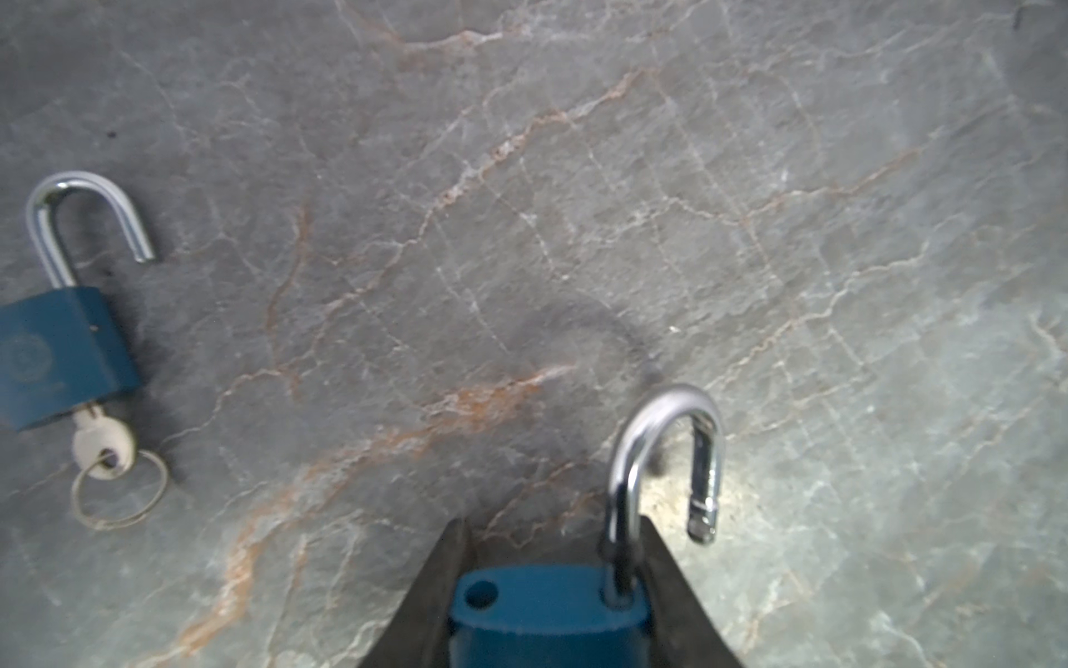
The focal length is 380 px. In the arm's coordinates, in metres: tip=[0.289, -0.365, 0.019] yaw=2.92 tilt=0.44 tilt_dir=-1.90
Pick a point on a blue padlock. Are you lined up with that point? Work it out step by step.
Blue padlock: pixel (549, 607)
Spot straight below the gripper: (537, 546)
Gap right in the picture ≈ 0.002 m
Gap up in the picture ≈ 0.002 m
Picture right, in the arm's axes = (cos(yaw), sin(yaw)) = (cos(2.92), sin(2.92)) = (-0.976, 0.220)
Picture up, in the arm's axes = (-sin(yaw), cos(yaw)) = (-0.220, -0.976)
Move = gap right × picture right + gap up × picture up = 0.002 × (-0.976, 0.220) + 0.002 × (-0.220, -0.976) = (-0.002, -0.002) m
New position = tip + move = (0.289, -0.365) + (-0.002, -0.002) = (0.287, -0.367) m
Distance to move = √((-0.002)² + (-0.002)²) = 0.003 m
Lined up (within 0.02 m)? 0.003 < 0.02, so yes
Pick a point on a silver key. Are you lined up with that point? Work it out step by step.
Silver key: pixel (107, 443)
Spot straight below the gripper: (537, 546)
Gap right in the picture ≈ -0.104 m
Gap up in the picture ≈ 0.026 m
Picture right, in the arm's axes = (cos(yaw), sin(yaw)) = (cos(2.92), sin(2.92)) = (-0.976, 0.220)
Picture up, in the arm's axes = (-sin(yaw), cos(yaw)) = (-0.220, -0.976)
Move = gap right × picture right + gap up × picture up = -0.104 × (-0.976, 0.220) + 0.026 × (-0.220, -0.976) = (0.096, -0.048) m
New position = tip + move = (0.289, -0.365) + (0.096, -0.048) = (0.385, -0.413) m
Distance to move = √(0.096² + (-0.048)²) = 0.107 m
Lined up (within 0.02 m)? 0.107 ≥ 0.02, so no
